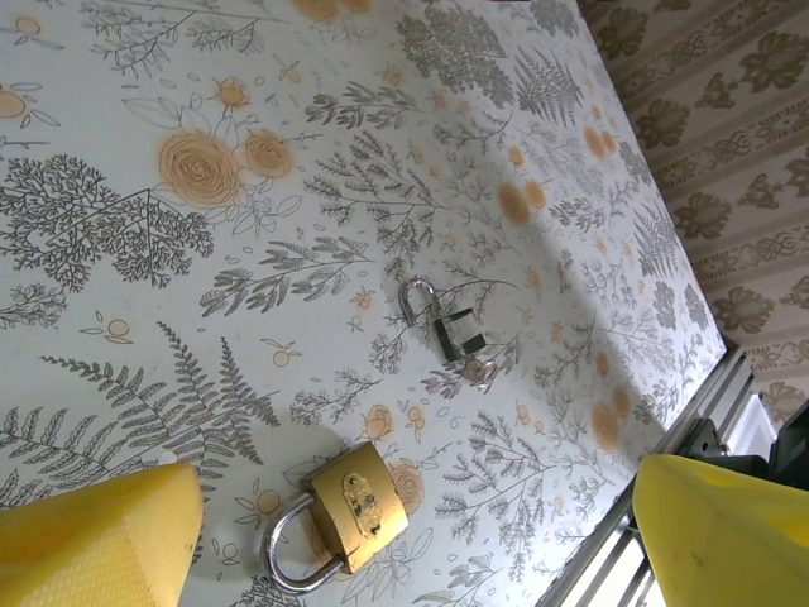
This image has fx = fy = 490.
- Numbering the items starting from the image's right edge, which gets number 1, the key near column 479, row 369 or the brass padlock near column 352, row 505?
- the key
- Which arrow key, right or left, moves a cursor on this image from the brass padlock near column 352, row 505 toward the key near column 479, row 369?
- right
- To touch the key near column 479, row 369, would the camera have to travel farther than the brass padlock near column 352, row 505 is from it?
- yes
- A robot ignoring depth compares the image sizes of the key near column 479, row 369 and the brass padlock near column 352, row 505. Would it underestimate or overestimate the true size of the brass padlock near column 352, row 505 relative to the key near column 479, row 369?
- overestimate
